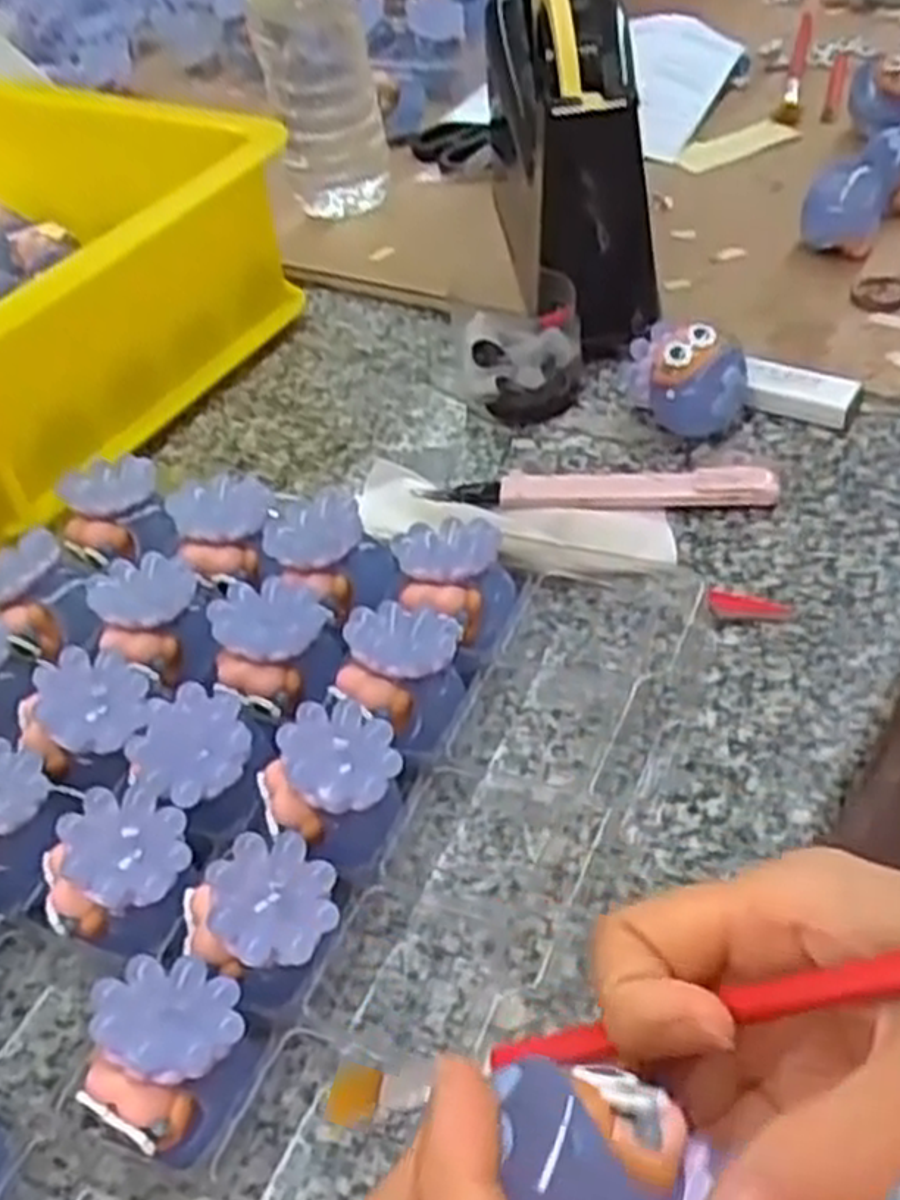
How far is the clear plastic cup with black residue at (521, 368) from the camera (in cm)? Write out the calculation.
Edges: (460, 367), (584, 367)
Physical size ≈ 5.8 cm
Apparent size = 584 - 460 = 124 px
Focal length ≈ 1130 px
Distance = focal length · physical size / apparent size = 1130 · 5.8 / 124 = 52.9 cm
